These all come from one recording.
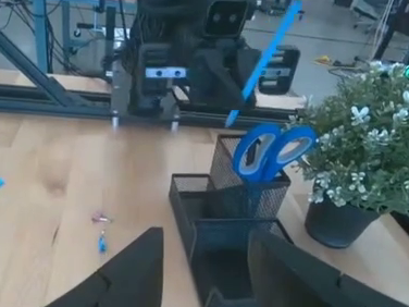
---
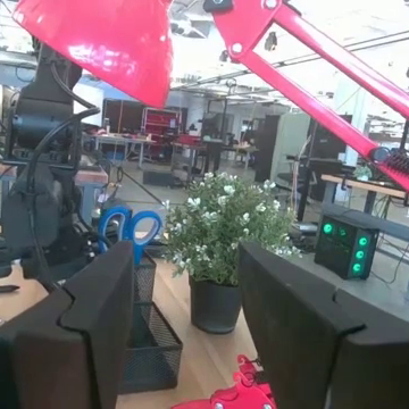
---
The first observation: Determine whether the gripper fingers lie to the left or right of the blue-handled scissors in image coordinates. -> Left
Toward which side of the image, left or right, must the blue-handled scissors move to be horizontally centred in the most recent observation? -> Right
